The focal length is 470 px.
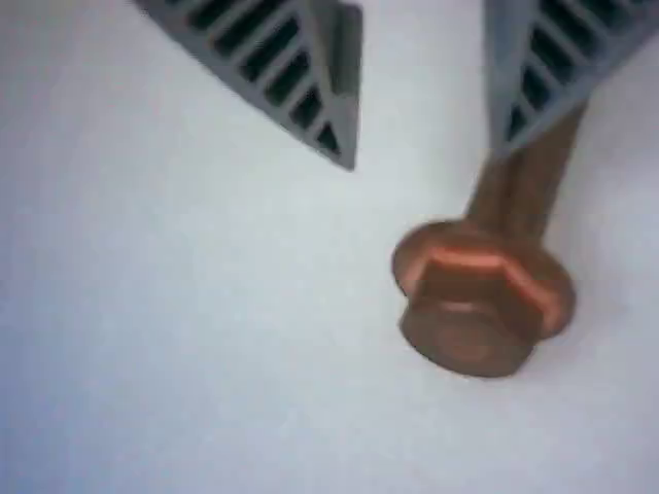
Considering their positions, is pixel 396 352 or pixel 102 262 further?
pixel 396 352

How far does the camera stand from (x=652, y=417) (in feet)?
0.65

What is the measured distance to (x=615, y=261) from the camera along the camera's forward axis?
19.5cm

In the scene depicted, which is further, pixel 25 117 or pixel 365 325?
pixel 365 325

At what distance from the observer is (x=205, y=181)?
13.4 centimetres

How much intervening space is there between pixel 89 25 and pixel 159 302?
0.08 meters

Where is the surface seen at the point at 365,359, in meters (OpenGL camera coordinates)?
(0.019, -0.047, -0.187)

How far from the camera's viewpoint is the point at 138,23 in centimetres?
11.2

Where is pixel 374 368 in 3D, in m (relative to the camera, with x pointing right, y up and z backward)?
(0.023, -0.052, -0.192)

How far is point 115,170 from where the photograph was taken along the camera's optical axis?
12.6cm

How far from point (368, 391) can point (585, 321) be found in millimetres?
97

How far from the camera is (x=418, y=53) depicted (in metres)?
0.13

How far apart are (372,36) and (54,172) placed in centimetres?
9.1

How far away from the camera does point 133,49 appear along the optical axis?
0.11 m

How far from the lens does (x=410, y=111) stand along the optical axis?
0.14m

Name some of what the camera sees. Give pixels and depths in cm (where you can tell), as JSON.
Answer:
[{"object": "copper bolt", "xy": [482, 309]}, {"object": "white sheet", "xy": [155, 340], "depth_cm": 15.5}]

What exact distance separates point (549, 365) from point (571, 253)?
0.05 m
